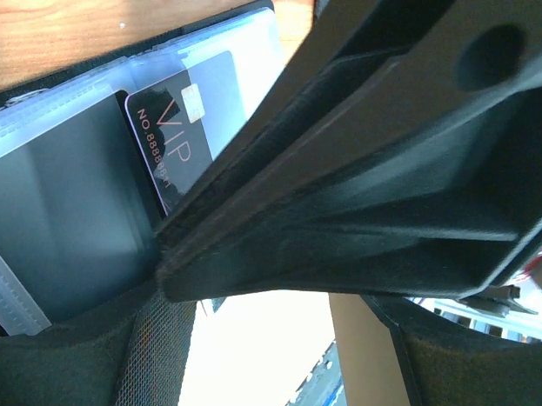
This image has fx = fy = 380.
Query: If the gripper were to line up with the black credit card located at 184,112, would it shift left or right? Reply in plain English.
Result: Looks like left.
Query: What advance is still needed to bring the fingertips level with the black credit card located at 184,112? Reply in plain English.
Result: 1.9 centimetres from the fingertips.
